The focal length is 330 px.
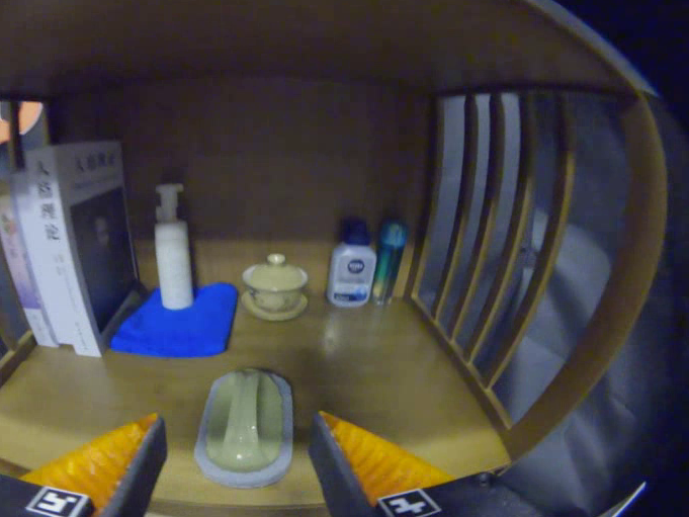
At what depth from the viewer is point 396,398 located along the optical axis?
0.302m

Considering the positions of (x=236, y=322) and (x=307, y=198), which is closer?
(x=236, y=322)

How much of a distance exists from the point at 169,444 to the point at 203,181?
36.4 centimetres

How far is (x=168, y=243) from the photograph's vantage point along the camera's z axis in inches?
14.48

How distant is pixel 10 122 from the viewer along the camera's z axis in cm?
18.6

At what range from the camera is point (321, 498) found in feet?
0.578

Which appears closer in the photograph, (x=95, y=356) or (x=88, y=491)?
(x=88, y=491)

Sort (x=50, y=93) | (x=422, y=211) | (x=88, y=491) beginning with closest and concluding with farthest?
1. (x=88, y=491)
2. (x=50, y=93)
3. (x=422, y=211)

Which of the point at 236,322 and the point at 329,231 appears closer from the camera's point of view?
the point at 236,322

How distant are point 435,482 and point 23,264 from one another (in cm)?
40.0

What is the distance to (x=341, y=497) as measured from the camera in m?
0.081

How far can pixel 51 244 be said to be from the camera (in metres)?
0.219

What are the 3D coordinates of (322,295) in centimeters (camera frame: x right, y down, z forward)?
(-3.4, 6.7, 50.8)

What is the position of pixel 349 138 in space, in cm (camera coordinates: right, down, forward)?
(1.8, -18.9, 42.3)

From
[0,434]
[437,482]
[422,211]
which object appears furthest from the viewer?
[422,211]

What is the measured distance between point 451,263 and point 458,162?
155 mm

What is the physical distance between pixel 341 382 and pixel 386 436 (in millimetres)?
88

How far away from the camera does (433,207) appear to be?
45.1cm

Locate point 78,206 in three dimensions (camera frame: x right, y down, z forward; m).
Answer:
(-0.256, -0.070, 0.241)

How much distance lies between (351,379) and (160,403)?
196 mm

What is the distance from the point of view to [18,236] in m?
0.205

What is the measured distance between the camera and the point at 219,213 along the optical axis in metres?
0.419

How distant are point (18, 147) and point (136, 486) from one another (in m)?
0.420
